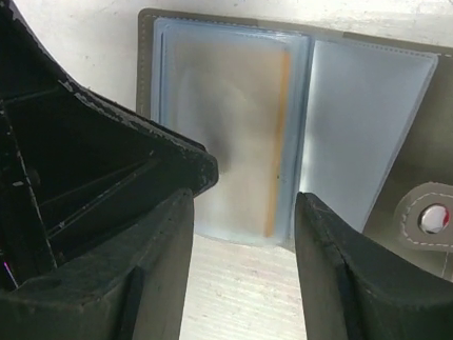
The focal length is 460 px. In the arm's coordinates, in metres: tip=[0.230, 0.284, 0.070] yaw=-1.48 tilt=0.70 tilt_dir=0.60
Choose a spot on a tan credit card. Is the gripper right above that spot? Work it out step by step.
Tan credit card: at (277, 139)
Where the gripper would land: (292, 153)
Gap right in the image ≈ -0.006 m
Gap up in the image ≈ 0.007 m
Image right, in the arm's axes = (cos(yaw), sin(yaw)) = (cos(-1.48), sin(-1.48)) = (0.091, -0.996)
Image up, in the arm's axes = (-sin(yaw), cos(yaw)) = (0.996, 0.091)
Move = gap right · image right + gap up · image up = -0.006 · (0.091, -0.996) + 0.007 · (0.996, 0.091) = (0.006, 0.007) m
Target = tip + move = (0.230, 0.284) + (0.006, 0.007) = (0.236, 0.291) m
Length of the move = √(0.006² + 0.007²) = 0.009 m
Lined up (within 0.02 m)? 0.009 < 0.02, so yes
